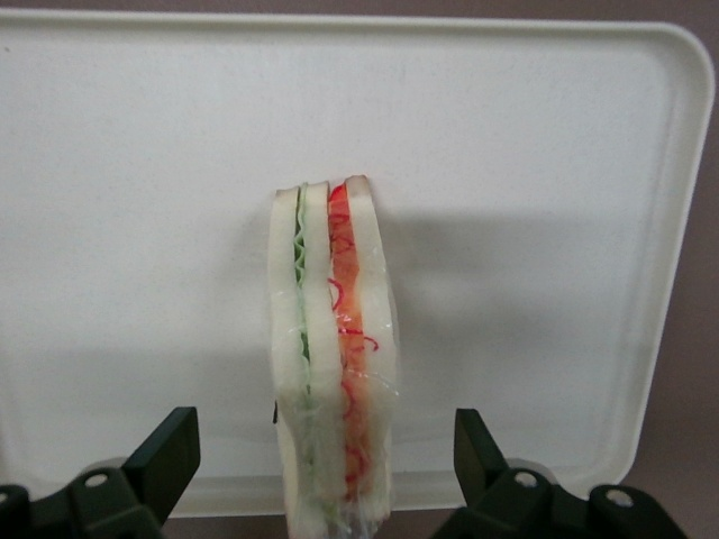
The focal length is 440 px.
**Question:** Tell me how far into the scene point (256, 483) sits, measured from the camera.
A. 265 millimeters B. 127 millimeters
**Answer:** A

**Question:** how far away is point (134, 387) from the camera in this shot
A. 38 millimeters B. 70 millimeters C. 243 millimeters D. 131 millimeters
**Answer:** C

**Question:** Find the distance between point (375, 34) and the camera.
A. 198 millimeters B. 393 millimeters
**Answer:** A

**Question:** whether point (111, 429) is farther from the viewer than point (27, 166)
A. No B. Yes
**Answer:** B

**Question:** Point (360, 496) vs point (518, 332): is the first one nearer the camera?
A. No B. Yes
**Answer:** B

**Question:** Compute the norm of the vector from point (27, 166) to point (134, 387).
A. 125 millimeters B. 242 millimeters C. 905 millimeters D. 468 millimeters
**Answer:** A

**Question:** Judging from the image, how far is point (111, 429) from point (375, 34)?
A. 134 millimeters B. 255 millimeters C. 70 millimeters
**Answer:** B

